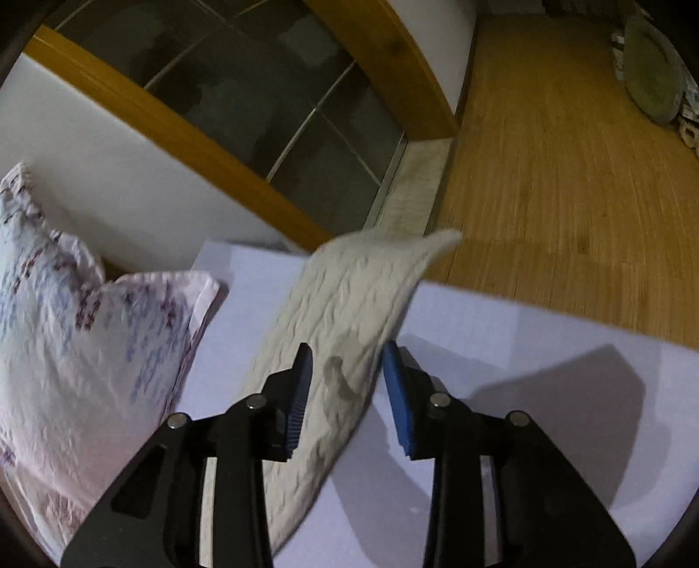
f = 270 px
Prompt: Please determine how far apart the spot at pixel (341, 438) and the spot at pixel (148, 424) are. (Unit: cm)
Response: About 26.3 centimetres apart.

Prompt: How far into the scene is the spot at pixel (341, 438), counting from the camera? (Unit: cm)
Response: About 12.0 centimetres from the camera.

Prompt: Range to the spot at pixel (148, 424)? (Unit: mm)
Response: It's about 216 millimetres away.

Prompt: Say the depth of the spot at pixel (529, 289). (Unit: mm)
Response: 669 millimetres.

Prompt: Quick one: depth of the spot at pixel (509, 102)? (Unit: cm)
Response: Roughly 97.2 centimetres.

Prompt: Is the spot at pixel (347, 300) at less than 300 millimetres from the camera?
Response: Yep

